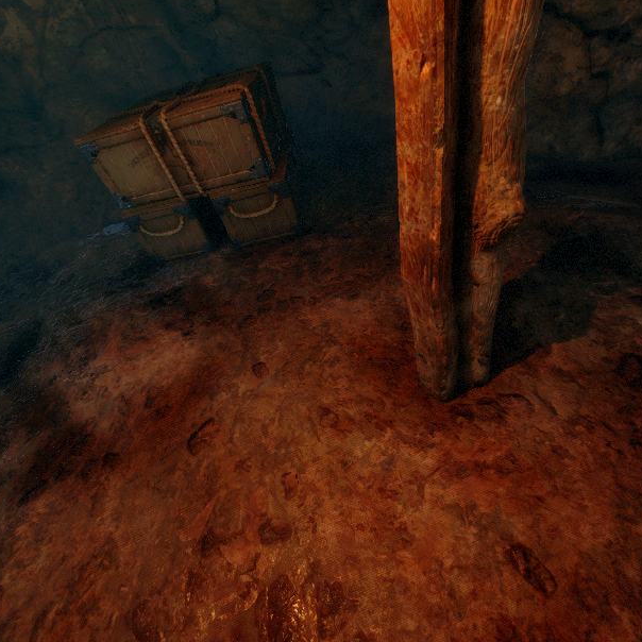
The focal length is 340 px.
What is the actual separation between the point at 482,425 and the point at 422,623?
3.58 ft

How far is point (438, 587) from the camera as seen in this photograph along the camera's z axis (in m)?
1.66

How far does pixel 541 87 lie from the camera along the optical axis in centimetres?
403

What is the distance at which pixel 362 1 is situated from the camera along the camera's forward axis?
18.0 feet

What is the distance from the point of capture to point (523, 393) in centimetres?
228

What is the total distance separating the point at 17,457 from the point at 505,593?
383cm

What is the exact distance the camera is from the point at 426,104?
1.14m

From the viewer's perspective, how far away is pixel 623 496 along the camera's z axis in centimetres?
177

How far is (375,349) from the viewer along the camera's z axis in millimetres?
2939

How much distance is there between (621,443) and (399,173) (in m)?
2.00

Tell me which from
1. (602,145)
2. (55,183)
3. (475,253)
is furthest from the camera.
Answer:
(55,183)

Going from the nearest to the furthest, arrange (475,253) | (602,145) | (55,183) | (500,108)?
(500,108)
(475,253)
(602,145)
(55,183)

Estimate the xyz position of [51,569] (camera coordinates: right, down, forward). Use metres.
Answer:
(-1.71, 1.58, 2.19)

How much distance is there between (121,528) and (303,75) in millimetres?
7498

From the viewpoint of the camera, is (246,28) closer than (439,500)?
No

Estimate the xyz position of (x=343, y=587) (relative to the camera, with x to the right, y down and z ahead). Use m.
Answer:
(0.12, 1.38, 1.78)

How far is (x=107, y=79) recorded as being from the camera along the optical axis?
667cm

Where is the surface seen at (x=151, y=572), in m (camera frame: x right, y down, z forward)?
(-1.02, 1.51, 2.07)

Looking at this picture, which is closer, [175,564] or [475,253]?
[475,253]

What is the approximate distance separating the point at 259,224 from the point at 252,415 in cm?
272

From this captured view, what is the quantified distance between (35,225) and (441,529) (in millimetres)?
8584

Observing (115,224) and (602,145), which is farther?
(115,224)

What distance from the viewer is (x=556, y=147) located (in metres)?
4.22
